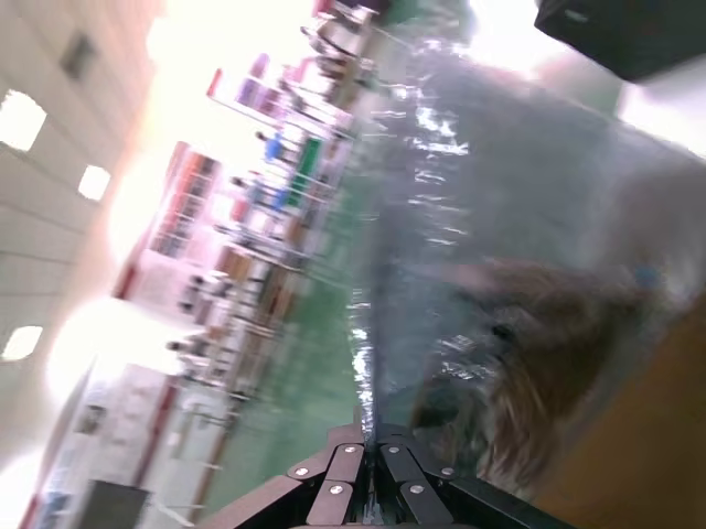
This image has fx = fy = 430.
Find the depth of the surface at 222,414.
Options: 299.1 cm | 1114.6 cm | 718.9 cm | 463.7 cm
718.9 cm
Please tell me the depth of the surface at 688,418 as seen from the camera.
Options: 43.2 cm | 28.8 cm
28.8 cm
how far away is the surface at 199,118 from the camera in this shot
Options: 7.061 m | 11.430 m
7.061 m
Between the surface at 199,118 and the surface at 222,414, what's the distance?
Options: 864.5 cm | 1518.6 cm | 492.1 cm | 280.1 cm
492.1 cm
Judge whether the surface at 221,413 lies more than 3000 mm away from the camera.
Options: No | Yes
Yes
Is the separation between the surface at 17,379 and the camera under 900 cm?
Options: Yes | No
Yes
